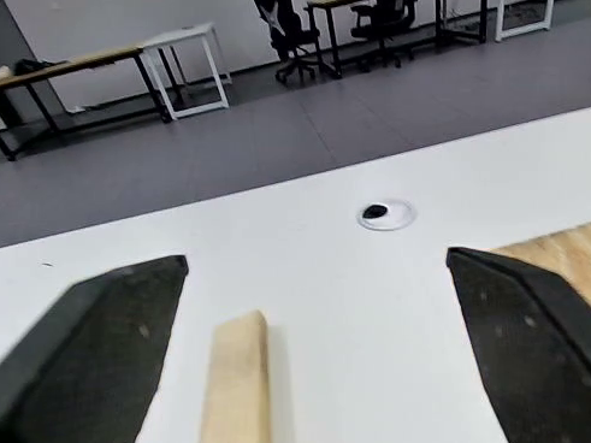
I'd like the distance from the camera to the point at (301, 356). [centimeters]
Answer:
24.0
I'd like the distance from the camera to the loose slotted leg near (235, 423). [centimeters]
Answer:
19.2
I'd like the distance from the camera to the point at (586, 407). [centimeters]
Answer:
4.9
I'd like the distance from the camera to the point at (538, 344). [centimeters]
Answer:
6.1
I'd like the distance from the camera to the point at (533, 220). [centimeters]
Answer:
31.8
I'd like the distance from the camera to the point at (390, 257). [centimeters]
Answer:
31.2
